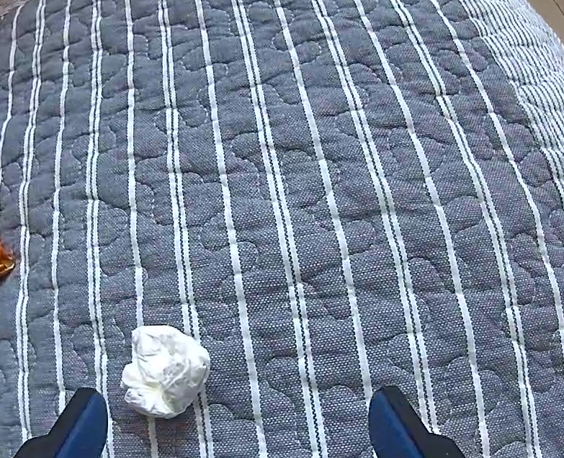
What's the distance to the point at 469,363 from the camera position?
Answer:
Measured from the camera, the point at 469,363 is 0.154m away.
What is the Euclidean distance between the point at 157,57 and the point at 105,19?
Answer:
The Euclidean distance from the point at 157,57 to the point at 105,19 measures 0.055m.
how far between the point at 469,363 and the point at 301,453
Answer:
Going straight from the point at 469,363 to the point at 301,453 covers 0.072m.
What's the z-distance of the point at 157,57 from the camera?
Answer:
The point at 157,57 has a depth from the camera of 0.224m.
